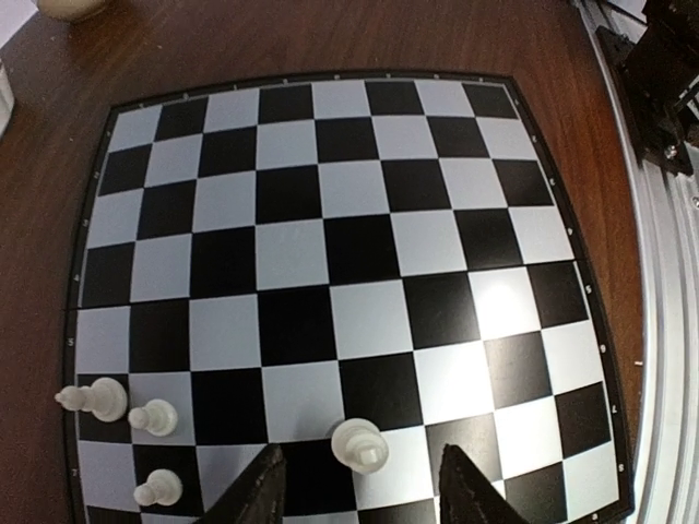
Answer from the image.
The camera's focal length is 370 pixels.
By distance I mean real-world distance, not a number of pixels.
**Question:** How far is it from the spot at pixel 386,91 over to the spot at pixel 564,498? Reply in plain English.
**Answer:** Just about 9.3 in.

**Question:** As seen in the photo, which lies farther from the camera: the spot at pixel 487,141 or the spot at pixel 175,56? Reply in plain English.
**Answer:** the spot at pixel 175,56

**Question:** Work out how far the spot at pixel 220,176 is from the spot at pixel 415,171. Reply in plain English.
**Answer:** Estimated: 3.9 in.

**Question:** Which sits further from the lens, the spot at pixel 415,171 or the spot at pixel 74,57? Reply in plain English.
**Answer:** the spot at pixel 74,57

**Question:** In this picture, how far from the camera is the spot at pixel 564,498? Reply in plain English.
**Answer:** Looks like 5.1 in.

**Question:** Which is further into the scene, the spot at pixel 386,91 or the spot at pixel 220,176? Reply in plain English.
**Answer:** The spot at pixel 386,91 sits farther back.

**Question:** What's the straight distance from the spot at pixel 74,57 over to the spot at pixel 175,56? Reply in plain English.
**Answer:** About 5.2 in.

